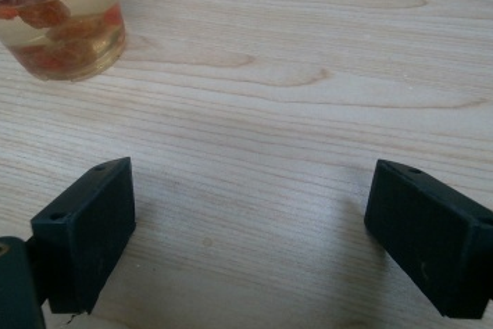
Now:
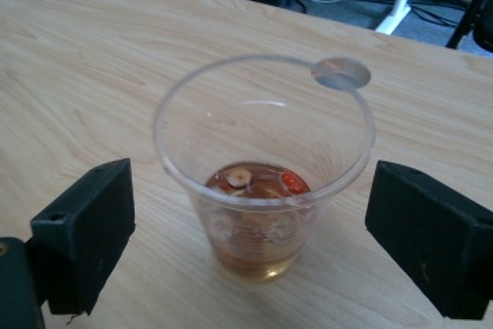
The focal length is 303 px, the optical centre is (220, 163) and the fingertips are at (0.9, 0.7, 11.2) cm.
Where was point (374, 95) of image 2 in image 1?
out of view
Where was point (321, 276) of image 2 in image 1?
[151, 54]
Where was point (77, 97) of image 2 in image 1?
out of view
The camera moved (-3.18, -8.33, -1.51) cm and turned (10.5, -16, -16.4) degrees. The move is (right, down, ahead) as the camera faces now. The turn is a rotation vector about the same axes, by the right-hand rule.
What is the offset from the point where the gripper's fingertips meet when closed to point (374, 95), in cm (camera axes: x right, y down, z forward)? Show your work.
Match in image 1: out of view, so can't triangulate
Estimated depth ≈ 24.2 cm
Right of the camera = (x - centre x) × depth / focal length = (374 - 220) × 24.2 / 303 = 12.3 cm
Down from the camera = (y - centre y) × depth / focal length = (95 - 163) × 24.2 / 303 = -5.4 cm
From the fingertips = (right, down, depth) - fingertips = (12.3, -5.4, 24.2) - (0.9, 0.7, 11.2) = (11.4, -6.1, 13.0) cm
If I closed now, would that point be between the fingertips? no
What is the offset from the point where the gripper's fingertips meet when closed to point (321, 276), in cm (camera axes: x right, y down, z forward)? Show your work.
Match in image 1: (151, 54)
Lens distortion: small
Corrected for the turn = (151, 54) rotated by (-10.5, 16, 16.4) degrees = (261, 112)
Disparity in y = 112 - 276 = -164 px
Pixels from centre = 112 - 163 = -51 px
Depth = (focal length × move down - pixels from centre × move ahead) / disparity = (303 × (-8.33) - (-51) × (-1.51)) / (-164) = (-2523.99 - 77.01) / (-164) = -2601 / (-164) = 15.9 cm
Right of the camera = (x - centre x) × depth / focal length = (321 - 220) × 15.9 / 303 = 5.3 cm
Down from the camera = (y - centre y) × depth / focal length = (276 - 163) × 15.9 / 303 = 5.9 cm
From the fingertips = (right, down, depth) - fingertips = (5.3, 5.9, 15.9) - (0.9, 0.7, 11.2) = (4.4, 5.2, 4.7) cm
If I closed now, would that point be between the fingertips? no
